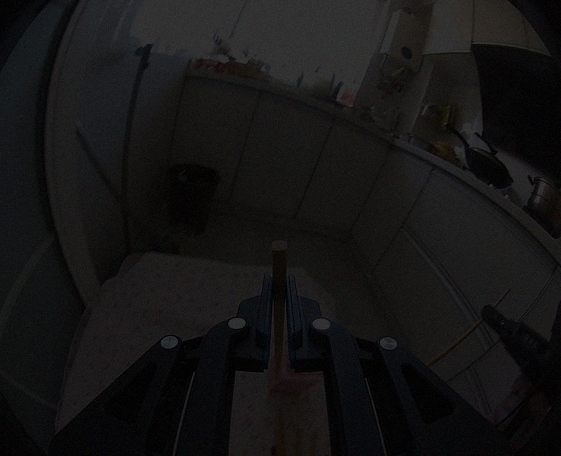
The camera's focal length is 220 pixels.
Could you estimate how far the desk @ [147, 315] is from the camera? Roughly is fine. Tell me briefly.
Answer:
The camera depth at the desk @ [147, 315] is 14 inches.
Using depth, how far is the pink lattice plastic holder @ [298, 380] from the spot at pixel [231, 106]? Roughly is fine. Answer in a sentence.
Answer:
Going straight from the pink lattice plastic holder @ [298, 380] to the spot at pixel [231, 106] covers 43 inches.
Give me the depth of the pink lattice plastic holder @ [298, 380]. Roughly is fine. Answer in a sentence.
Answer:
The pink lattice plastic holder @ [298, 380] has a depth from the camera of 11 inches.
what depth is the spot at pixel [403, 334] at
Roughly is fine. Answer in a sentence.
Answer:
Measured from the camera, the spot at pixel [403, 334] is 30 inches away.
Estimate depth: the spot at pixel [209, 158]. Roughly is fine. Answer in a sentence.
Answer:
Seen from the camera, the spot at pixel [209, 158] lies at a depth of 42 inches.
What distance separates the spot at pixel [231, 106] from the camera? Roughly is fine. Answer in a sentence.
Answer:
Relative to the camera, the spot at pixel [231, 106] sits at a depth of 37 inches.
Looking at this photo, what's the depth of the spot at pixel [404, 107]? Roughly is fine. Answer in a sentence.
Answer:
The camera sees the spot at pixel [404, 107] at a depth of 53 inches.
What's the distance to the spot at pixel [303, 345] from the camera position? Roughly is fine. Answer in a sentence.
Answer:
The photo places the spot at pixel [303, 345] at a depth of 3 inches.
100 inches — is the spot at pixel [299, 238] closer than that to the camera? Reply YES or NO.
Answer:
YES
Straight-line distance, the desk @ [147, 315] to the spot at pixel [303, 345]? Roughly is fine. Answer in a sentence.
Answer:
A straight line from the desk @ [147, 315] to the spot at pixel [303, 345] would be 17 inches long.
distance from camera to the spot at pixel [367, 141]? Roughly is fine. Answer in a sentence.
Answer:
The range from the camera to the spot at pixel [367, 141] is 43 inches.
